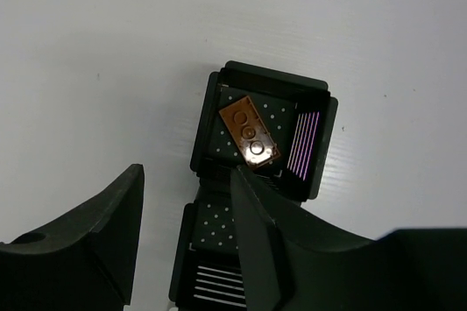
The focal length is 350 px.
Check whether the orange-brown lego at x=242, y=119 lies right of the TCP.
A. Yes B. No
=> A.
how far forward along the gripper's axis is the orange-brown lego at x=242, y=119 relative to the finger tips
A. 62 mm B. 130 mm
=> B.
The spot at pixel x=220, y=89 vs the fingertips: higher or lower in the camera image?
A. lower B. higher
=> B.
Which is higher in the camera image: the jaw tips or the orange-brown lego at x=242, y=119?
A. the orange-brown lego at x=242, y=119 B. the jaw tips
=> A.
